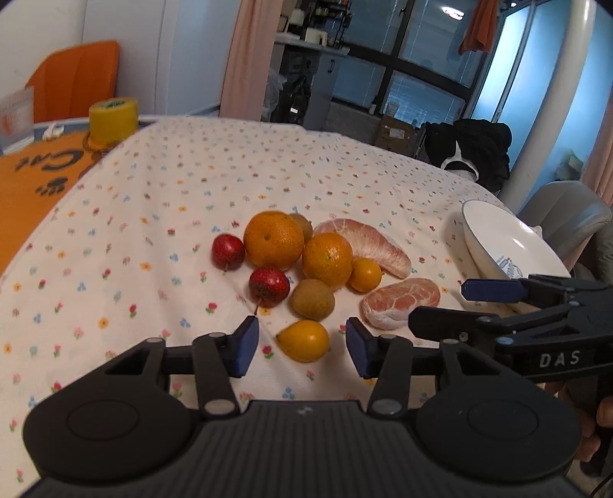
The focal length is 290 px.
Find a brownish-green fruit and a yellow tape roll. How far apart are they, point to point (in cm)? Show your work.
Brownish-green fruit: pixel (311, 300), depth ≈ 17.2 cm
Yellow tape roll: pixel (113, 118), depth ≈ 29.5 cm
Difference in the image plane ≈ 34.5 cm
Depth difference = 29.5 − 17.2 = 12.3 cm
Straight-line distance = √(difference in the image plane² + depth difference²) = √(34.5² + 12.3²) = 36.6 cm
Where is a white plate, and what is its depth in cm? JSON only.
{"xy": [505, 248], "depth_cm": 31.7}
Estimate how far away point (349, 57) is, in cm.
222.9
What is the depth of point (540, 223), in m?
0.926
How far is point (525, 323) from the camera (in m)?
0.097
